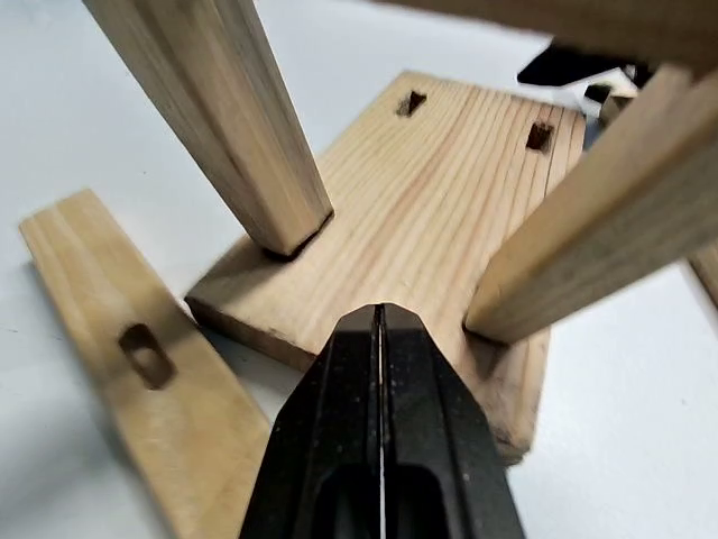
Find the slotted crossbar and give the pixel.
Answer:
(140, 365)
camera to the surface at (233, 190) longer than camera to the surface at (306, 217)? Reply YES or NO.
Answer:
NO
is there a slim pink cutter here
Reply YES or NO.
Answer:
NO
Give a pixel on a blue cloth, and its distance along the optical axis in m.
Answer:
This image doesn't seem to have a blue cloth in it.
So how far is the surface at (448, 106) from the surface at (122, 49)? A rough figure will do.
Answer:
0.19 m
